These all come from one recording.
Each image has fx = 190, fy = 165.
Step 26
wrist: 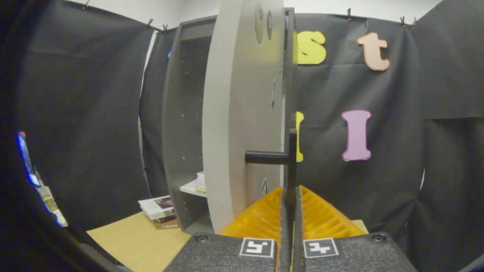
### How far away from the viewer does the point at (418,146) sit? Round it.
69 cm

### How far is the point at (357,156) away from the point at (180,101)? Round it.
88 cm

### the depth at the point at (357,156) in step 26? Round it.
84 cm

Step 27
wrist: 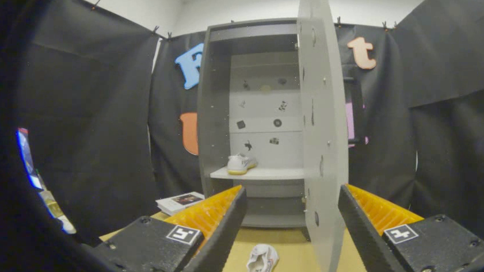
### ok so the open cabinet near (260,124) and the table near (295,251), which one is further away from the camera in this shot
The open cabinet

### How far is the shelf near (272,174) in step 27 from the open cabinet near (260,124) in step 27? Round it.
30 cm

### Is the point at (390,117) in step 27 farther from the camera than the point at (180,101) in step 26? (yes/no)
Yes

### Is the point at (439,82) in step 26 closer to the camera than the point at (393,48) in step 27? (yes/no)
Yes

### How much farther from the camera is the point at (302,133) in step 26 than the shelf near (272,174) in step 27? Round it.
26 cm

